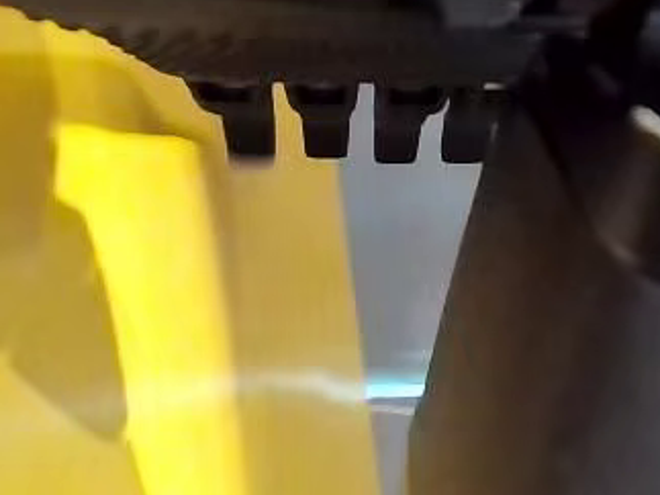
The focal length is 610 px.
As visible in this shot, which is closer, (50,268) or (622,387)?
(622,387)

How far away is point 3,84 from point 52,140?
0.047 feet

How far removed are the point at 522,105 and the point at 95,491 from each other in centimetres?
12.7

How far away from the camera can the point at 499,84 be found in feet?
0.25

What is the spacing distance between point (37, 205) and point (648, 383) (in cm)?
12.5

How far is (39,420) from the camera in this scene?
5.12 inches

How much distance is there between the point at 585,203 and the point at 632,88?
0.01m

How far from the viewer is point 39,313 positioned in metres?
0.13

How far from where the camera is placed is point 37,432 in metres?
0.13

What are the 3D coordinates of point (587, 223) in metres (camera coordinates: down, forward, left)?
(-0.002, 0.048, -0.021)

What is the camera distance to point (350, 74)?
75mm

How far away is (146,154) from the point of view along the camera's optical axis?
0.541ft

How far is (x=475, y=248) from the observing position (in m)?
0.07

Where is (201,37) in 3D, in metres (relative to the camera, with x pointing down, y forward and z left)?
(-0.022, 0.065, 0.013)

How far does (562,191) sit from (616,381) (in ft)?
0.05

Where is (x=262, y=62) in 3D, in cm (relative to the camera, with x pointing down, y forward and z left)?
(-2.2, 7.3, 0.8)

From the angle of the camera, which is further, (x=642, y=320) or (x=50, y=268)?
(x=50, y=268)

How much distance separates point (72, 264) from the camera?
140mm

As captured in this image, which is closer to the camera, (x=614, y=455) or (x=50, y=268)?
(x=614, y=455)

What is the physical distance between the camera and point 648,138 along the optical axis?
45 millimetres
